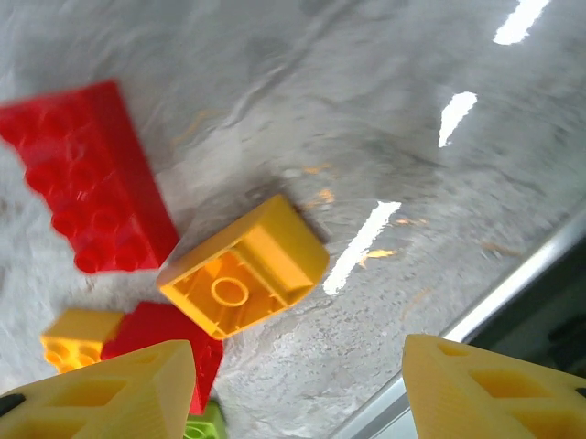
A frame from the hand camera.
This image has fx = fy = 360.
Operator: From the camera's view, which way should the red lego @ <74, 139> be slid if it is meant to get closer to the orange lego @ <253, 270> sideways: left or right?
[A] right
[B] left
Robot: A
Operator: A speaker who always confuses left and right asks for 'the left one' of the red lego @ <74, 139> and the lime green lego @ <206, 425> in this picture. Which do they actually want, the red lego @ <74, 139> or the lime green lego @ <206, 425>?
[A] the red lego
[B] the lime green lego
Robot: B
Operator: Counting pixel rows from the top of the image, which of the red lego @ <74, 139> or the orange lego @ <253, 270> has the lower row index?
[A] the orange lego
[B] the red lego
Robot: B
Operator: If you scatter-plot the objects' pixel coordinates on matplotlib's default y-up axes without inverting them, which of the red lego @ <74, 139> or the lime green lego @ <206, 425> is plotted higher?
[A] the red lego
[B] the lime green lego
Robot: B
